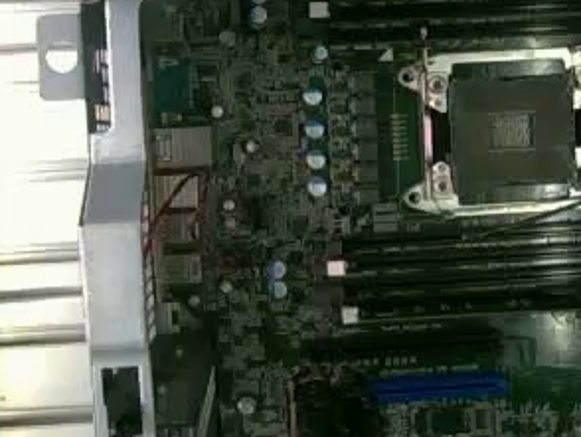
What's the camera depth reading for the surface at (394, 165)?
Around 35.9 centimetres.
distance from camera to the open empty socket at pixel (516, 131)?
Around 35.7 centimetres.
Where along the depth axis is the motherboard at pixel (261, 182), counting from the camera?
Around 35.9 centimetres.
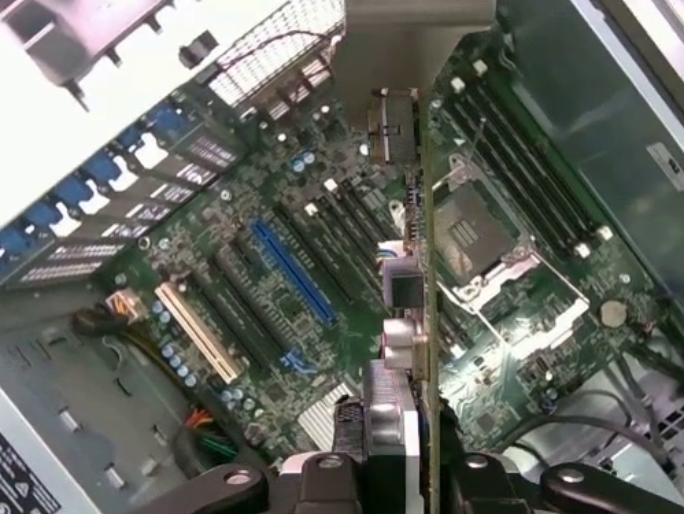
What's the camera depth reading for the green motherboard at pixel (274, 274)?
Around 40.1 centimetres.
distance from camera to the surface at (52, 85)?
Around 42.4 centimetres.
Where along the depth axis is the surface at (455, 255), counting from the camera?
Around 39.1 centimetres.
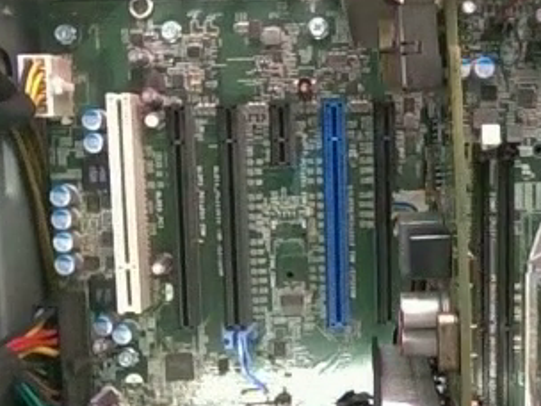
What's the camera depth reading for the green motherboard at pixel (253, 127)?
Around 28.6 centimetres.
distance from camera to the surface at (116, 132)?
Around 28.1 centimetres.
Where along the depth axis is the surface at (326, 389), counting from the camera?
Around 29.2 centimetres.
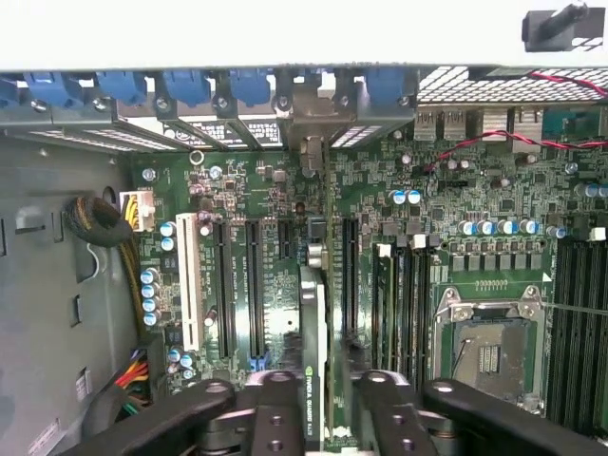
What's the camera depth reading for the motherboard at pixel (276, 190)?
Around 23.7 centimetres.
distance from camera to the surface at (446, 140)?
Around 22.1 centimetres.
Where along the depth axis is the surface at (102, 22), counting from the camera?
Around 8.2 centimetres.
